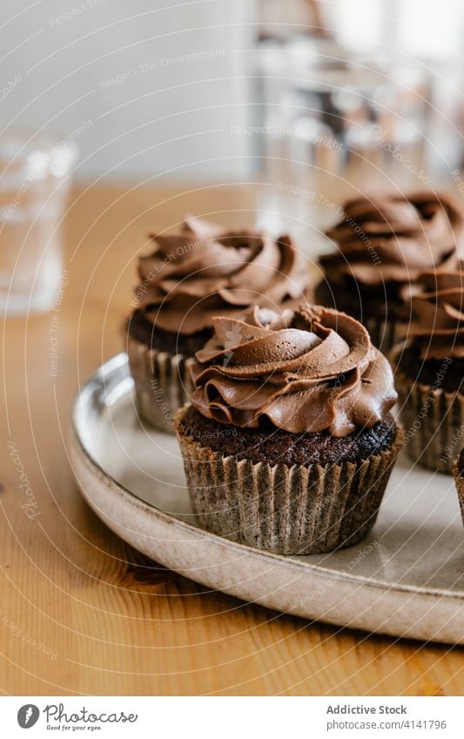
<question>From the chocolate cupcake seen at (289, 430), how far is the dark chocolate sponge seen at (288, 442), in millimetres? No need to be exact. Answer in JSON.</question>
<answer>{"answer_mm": 5}</answer>
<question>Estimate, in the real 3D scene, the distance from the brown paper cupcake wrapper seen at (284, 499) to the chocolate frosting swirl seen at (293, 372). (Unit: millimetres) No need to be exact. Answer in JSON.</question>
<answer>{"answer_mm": 41}</answer>
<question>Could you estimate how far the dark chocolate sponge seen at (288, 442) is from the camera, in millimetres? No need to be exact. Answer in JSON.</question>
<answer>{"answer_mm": 428}</answer>
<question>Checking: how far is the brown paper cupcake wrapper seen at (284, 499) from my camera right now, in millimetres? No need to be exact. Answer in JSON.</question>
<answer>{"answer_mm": 434}</answer>
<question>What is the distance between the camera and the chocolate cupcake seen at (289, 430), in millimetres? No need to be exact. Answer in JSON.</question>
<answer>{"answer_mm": 426}</answer>
